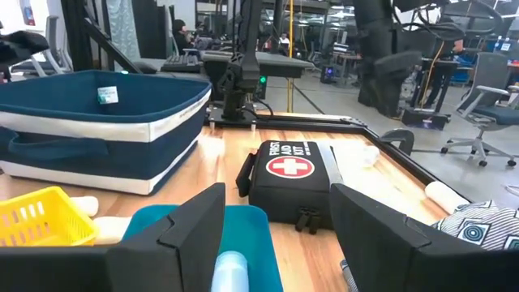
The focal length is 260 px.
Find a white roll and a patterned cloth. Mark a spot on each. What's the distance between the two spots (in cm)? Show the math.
White roll: at (440, 193), depth ≈ 42.1 cm
Patterned cloth: at (482, 223), depth ≈ 20.2 cm
Offset across the image ≈ 12.3 cm
Depth offset = 42.1 − 20.2 = 21.9 cm
Straight-line distance = √(offset across the image² + depth offset²) = √(12.3² + 21.9²) = 25.1 cm
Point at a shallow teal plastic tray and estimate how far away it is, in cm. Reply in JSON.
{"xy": [246, 238], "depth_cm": 27.6}
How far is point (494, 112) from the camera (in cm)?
266.3
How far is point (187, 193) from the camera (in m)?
0.40
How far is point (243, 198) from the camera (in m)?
0.40
